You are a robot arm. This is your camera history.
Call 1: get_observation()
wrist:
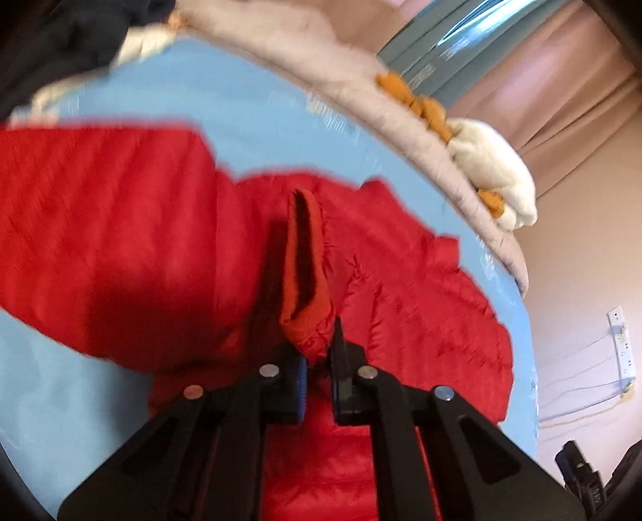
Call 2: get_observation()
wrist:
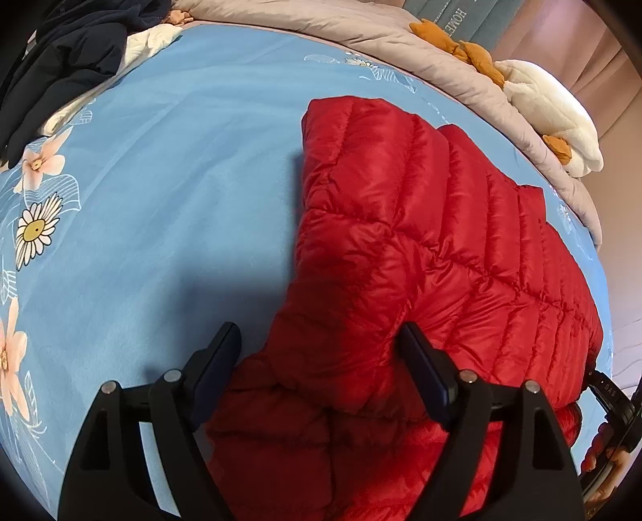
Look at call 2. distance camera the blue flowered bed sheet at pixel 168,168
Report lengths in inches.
About 5.5 inches
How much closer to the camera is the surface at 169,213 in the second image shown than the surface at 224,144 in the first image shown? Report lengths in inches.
3.9 inches
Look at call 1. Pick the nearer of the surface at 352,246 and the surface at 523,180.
The surface at 352,246
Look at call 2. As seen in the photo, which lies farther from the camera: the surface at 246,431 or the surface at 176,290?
The surface at 176,290
